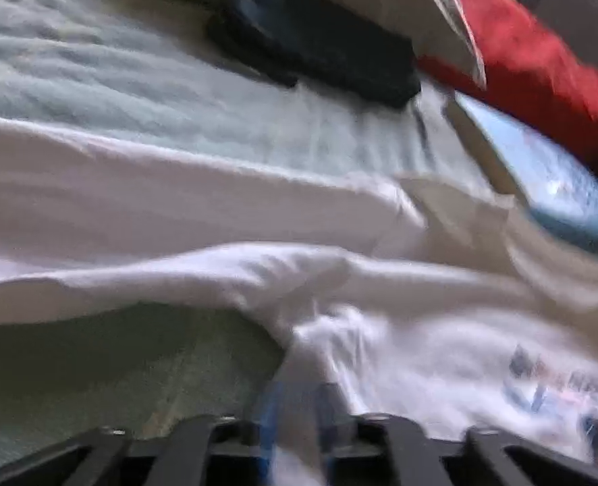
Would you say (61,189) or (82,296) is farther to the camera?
(61,189)

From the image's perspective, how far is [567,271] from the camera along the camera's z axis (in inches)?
13.61

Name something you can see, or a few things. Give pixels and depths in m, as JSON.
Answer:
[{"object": "red pillow", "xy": [540, 57], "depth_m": 0.716}, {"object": "white T-shirt", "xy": [473, 360], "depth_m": 0.246}]

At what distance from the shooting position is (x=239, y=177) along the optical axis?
205 millimetres

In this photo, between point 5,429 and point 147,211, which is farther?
point 147,211

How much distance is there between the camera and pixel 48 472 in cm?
7.3

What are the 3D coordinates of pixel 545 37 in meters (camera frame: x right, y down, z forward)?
(0.449, -0.383, 0.790)

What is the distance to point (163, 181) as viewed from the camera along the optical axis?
187 millimetres

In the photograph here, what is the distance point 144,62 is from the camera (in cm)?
30.7

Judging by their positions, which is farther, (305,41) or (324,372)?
(305,41)

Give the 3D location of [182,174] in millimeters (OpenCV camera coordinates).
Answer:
(-45, -27, 191)

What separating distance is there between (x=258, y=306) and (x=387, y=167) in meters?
0.216

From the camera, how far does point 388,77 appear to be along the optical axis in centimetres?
44.8

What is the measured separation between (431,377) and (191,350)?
0.373 feet

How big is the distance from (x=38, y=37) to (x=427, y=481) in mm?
320

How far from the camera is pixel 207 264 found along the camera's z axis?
0.553 feet

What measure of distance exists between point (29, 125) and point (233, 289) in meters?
0.099

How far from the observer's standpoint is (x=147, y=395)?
150 millimetres
